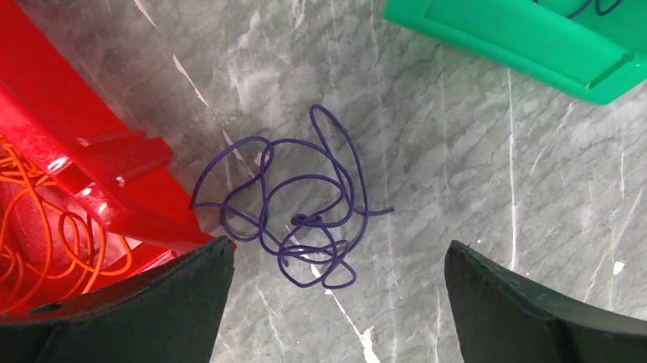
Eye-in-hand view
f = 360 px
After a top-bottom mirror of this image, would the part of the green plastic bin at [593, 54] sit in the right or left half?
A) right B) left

A)

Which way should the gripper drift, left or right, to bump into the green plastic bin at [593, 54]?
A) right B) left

A)

